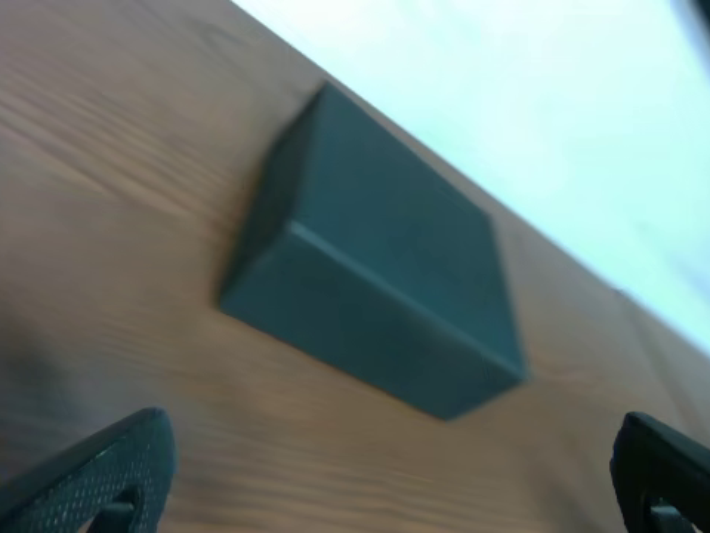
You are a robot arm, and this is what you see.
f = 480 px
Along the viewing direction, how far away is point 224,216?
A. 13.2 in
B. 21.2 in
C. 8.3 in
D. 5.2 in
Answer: A
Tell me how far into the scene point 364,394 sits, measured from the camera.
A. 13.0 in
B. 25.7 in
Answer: A
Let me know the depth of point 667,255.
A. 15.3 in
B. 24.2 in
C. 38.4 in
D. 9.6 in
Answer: C
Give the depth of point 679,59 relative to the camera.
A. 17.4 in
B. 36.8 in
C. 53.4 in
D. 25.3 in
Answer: D
